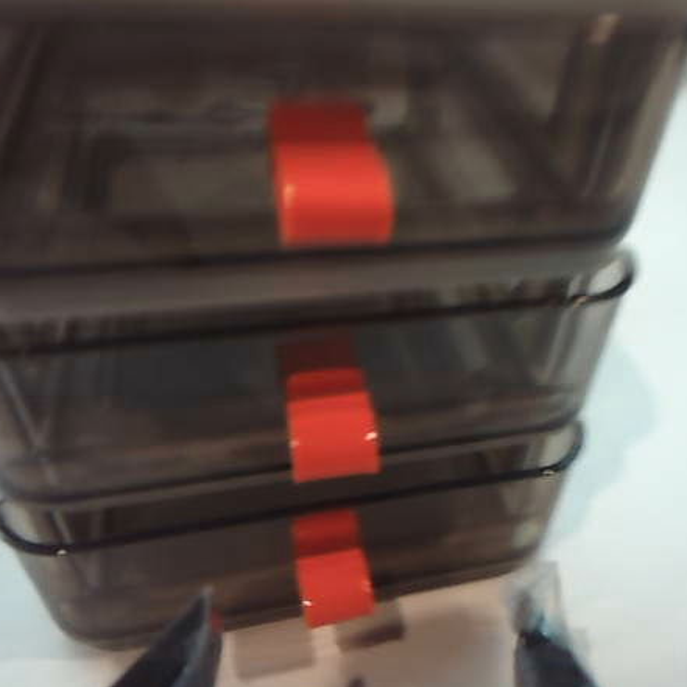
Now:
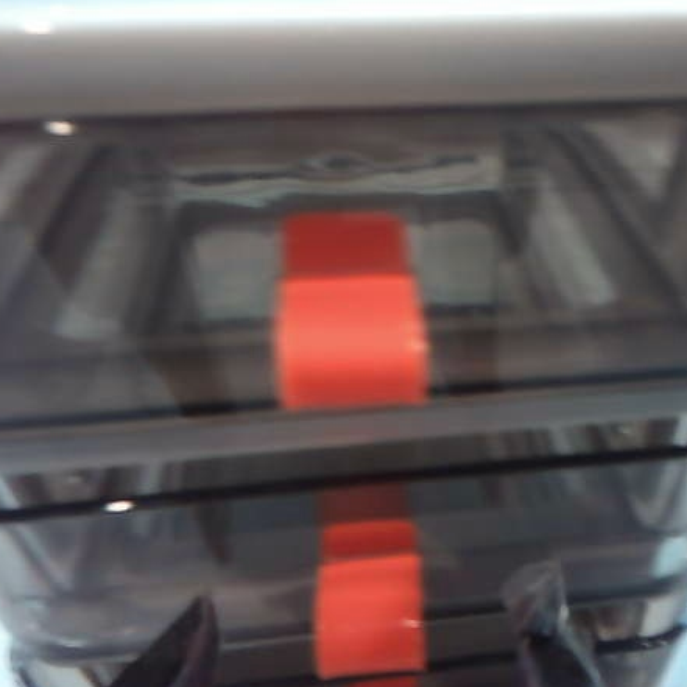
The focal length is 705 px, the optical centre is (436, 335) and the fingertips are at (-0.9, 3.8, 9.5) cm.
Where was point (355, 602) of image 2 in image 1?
[321, 424]
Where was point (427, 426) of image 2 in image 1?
[382, 278]
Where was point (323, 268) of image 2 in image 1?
[305, 137]
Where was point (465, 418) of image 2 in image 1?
[411, 274]
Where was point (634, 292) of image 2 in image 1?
[533, 187]
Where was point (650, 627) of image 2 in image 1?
[548, 458]
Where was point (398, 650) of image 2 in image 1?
[359, 459]
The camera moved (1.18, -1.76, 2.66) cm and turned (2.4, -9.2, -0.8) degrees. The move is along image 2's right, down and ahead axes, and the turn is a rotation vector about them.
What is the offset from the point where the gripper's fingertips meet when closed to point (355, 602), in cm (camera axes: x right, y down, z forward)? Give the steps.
In image 1: (321, 424)
Lens distortion: small
With the camera's turn undone = (321, 424) rotated by (-2.4, 9.2, 0.8) degrees = (433, 452)
Disparity in y = 452 - 602 = -150 px
Pixels from centre = 452 - 335 = 117 px
Depth = (focal length · move down - pixels from centre · move ahead) / disparity = (705 · (-1.76) - 117 · 2.66) / (-150) = (-1240.8 - 311.22) / (-150) = -1552.02 / (-150) = 10.3 cm
Right of the camera = (x - centre x) · depth / focal length = (355 - 436) · 10.3 / 705 = -1.2 cm
Down from the camera = (y - centre y) · depth / focal length = (602 - 335) · 10.3 / 705 = 3.9 cm
Offset = (right, down, depth) - fingertips = (-1.2, 3.9, 10.3) - (-0.9, 3.8, 9.5) = (-0.3, 0.1, 0.8) cm
Between the fingers? maybe
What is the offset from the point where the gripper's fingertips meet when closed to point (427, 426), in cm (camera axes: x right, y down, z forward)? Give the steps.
In image 1: (382, 278)
Lens distortion: small
With the camera's turn undone = (382, 278) rotated by (-2.4, 9.2, 0.8) degrees = (496, 308)
Disparity in y = 308 - 426 = -118 px
Pixels from centre = 308 - 335 = -27 px
Depth = (focal length · move down - pixels from centre · move ahead) / disparity = (705 · (-1.76) - (-27) · 2.66) / (-118) = (-1240.8 - (-71.82)) / (-118) = -1168.98 / (-118) = 9.9 cm
Right of the camera = (x - centre x) · depth / focal length = (427 - 436) · 9.9 / 705 = -0.1 cm
Down from the camera = (y - centre y) · depth / focal length = (426 - 335) · 9.9 / 705 = 1.3 cm
Offset = (right, down, depth) - fingertips = (-0.1, 1.3, 9.9) - (-0.9, 3.8, 9.5) = (0.8, -2.5, 0.4) cm
Between the fingers? no
